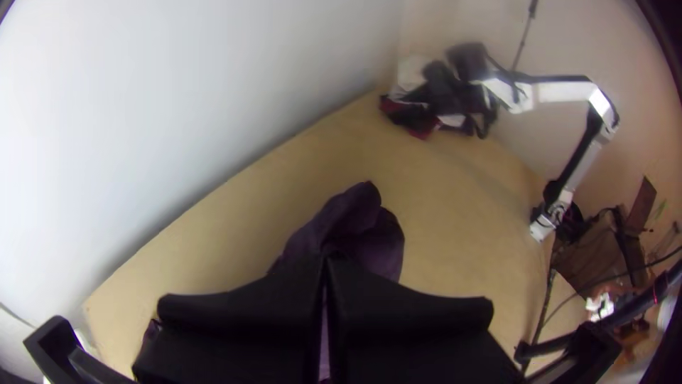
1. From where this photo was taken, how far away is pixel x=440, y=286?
Approximately 39.9 cm
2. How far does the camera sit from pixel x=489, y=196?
Approximately 53.5 cm
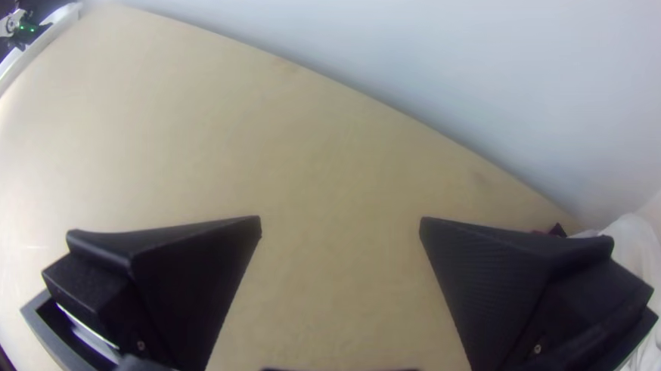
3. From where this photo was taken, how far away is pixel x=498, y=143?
Approximately 41.7 cm
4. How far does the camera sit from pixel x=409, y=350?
Approximately 19.1 cm
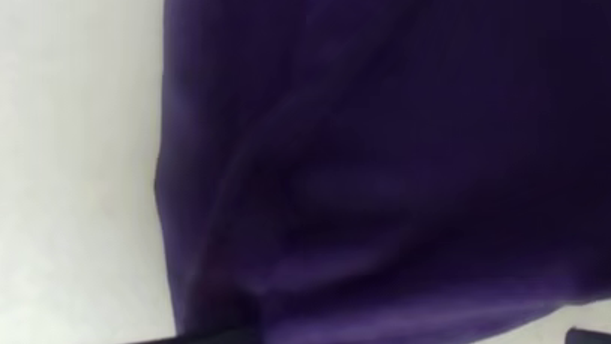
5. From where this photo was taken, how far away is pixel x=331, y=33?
Approximately 13.6 cm
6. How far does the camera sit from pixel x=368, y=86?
Approximately 13.3 cm
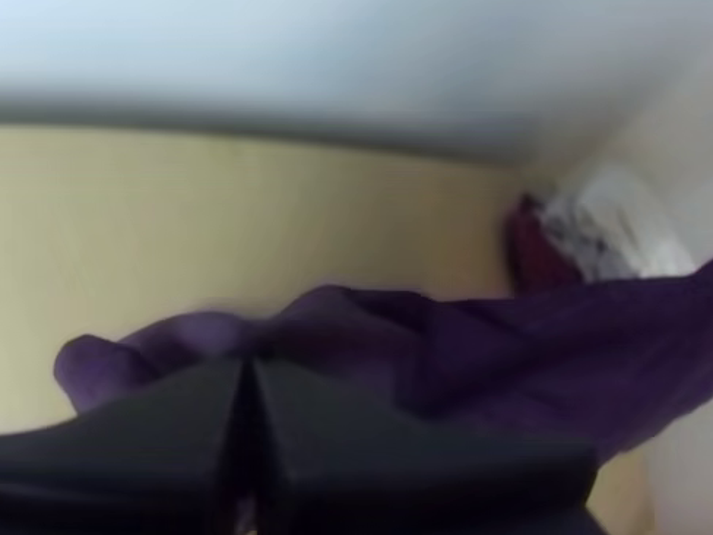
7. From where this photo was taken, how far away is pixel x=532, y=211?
Approximately 73.9 cm
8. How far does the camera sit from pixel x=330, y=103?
Approximately 67.8 cm
